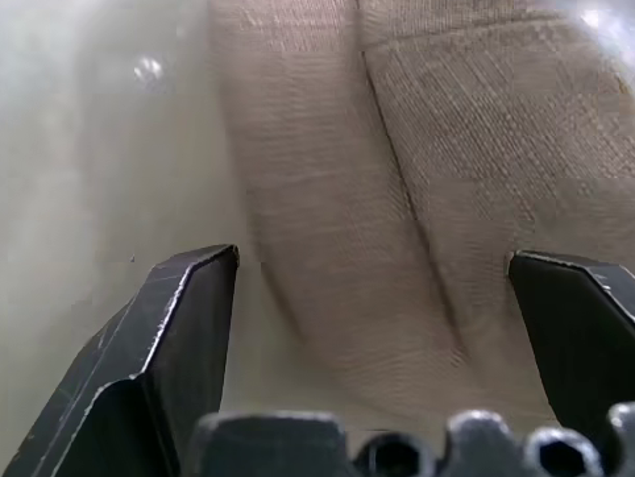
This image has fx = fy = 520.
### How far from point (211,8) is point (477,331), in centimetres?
Approximately 8.4cm

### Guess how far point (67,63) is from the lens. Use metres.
Approximately 0.112m

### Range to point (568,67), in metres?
Approximately 0.096m

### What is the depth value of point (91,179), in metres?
Approximately 0.110m

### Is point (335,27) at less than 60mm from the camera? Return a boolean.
False

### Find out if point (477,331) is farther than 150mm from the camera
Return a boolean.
False

